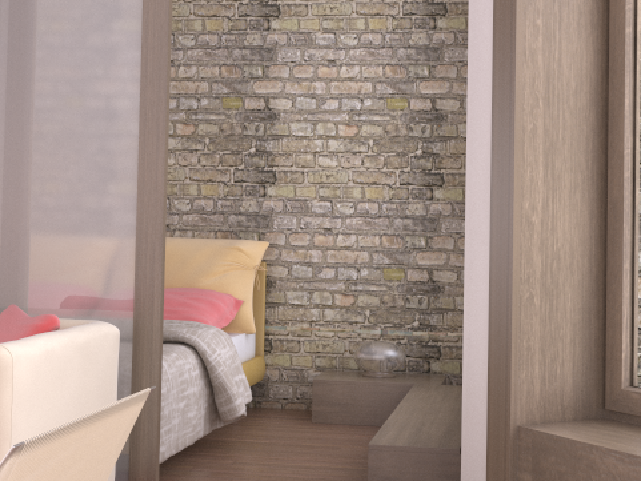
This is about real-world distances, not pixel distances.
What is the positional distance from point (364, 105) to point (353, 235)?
0.76m

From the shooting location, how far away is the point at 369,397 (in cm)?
651

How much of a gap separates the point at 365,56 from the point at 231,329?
1.78m

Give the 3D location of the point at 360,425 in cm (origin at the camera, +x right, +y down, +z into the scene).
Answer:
(22, 101, 652)

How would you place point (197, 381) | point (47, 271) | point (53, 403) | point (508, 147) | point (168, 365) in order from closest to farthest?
point (53, 403) < point (508, 147) < point (47, 271) < point (168, 365) < point (197, 381)

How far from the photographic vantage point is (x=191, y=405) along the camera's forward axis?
5.38 metres

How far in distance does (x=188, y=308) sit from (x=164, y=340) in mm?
814

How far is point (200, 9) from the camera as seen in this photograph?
23.3ft

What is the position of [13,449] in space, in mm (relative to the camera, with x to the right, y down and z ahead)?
(-466, 317, 1824)

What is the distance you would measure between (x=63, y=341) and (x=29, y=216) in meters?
0.87

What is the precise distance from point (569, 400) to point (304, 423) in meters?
2.89

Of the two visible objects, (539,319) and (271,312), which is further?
(271,312)

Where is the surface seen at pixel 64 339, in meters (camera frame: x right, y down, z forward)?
(-0.77, 0.30, 3.60)

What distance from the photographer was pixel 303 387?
7025 mm

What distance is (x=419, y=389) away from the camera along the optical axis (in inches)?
246

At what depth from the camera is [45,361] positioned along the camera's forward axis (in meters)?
3.45

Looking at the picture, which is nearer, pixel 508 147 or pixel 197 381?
pixel 508 147

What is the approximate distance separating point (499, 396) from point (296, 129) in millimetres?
3492

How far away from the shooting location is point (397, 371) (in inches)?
273

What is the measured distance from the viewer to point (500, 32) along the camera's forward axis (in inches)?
149

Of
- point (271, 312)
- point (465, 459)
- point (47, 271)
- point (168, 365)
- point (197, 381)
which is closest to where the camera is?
point (465, 459)

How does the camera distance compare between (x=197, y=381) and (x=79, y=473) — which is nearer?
(x=79, y=473)

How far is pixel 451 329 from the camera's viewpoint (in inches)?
270
